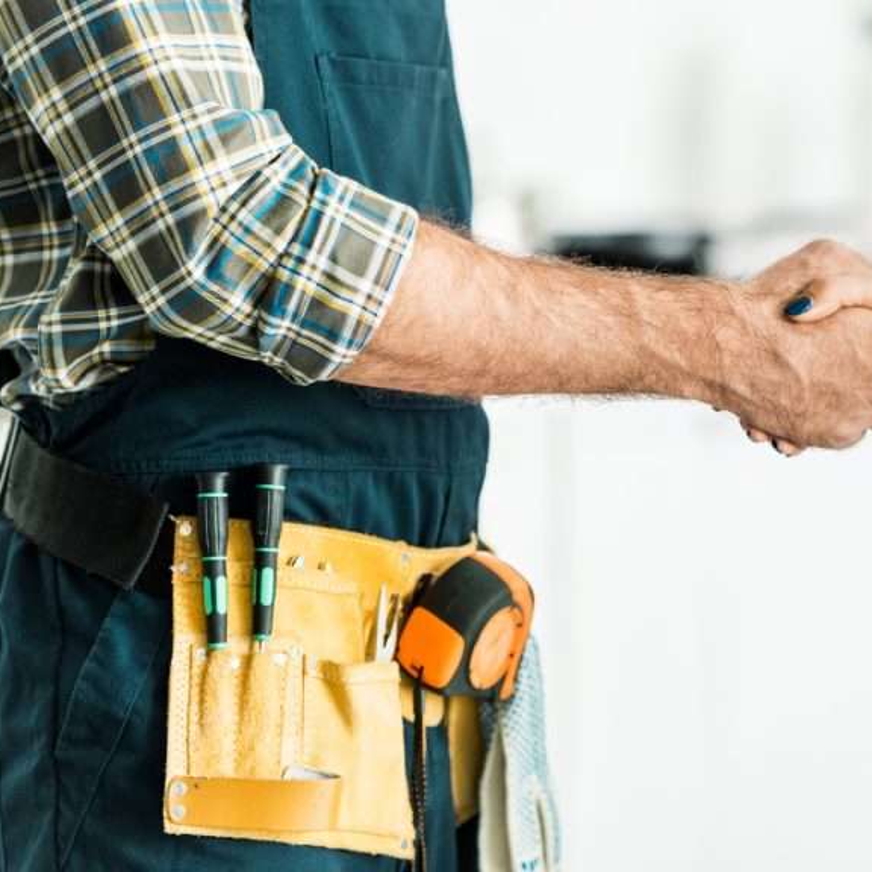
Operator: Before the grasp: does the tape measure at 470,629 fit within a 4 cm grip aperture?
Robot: no
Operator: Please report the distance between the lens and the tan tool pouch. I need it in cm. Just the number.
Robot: 167
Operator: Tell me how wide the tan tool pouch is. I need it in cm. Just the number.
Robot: 20
